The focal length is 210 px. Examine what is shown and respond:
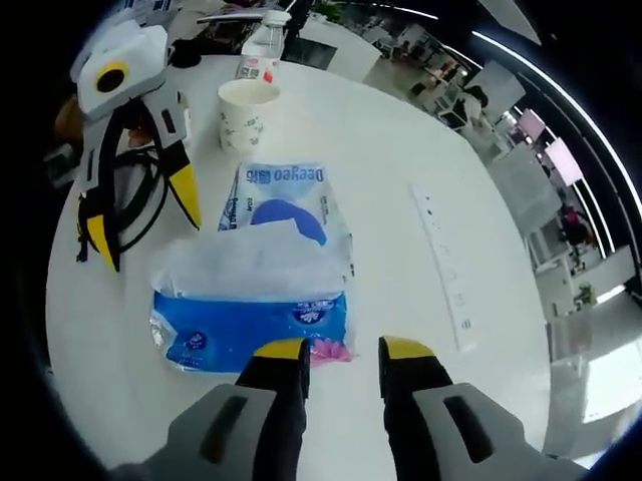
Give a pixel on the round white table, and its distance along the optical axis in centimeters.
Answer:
[391,140], 40.9 centimeters

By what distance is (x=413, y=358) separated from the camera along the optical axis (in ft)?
0.27

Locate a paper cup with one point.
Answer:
[243, 112]

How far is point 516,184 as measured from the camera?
0.94 m

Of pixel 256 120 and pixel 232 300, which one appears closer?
pixel 232 300

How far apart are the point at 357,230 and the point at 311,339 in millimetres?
160

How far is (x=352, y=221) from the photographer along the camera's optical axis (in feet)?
0.86

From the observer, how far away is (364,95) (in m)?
0.48

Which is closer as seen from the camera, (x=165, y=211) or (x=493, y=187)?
(x=165, y=211)

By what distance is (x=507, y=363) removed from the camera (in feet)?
0.95

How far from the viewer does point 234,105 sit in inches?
6.19

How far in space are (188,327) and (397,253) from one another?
0.25 metres

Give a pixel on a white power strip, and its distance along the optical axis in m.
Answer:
[441,268], 0.301 m

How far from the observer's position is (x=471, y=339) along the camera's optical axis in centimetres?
26.9

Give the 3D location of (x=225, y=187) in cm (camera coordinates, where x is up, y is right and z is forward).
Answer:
(6.2, -12.9, 20.6)

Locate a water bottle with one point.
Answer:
[257,52]

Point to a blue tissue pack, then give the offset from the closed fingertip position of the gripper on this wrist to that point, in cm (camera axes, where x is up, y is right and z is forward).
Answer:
(250,313), offset (1.4, -6.6, -1.4)

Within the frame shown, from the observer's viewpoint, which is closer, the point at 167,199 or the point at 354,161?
the point at 167,199

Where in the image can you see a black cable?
(135,200)

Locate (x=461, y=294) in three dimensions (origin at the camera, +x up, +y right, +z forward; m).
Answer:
(-0.081, 0.195, 0.299)

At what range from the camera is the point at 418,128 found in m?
0.53

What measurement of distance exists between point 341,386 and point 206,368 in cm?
12.4

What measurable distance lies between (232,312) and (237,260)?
0.03 meters
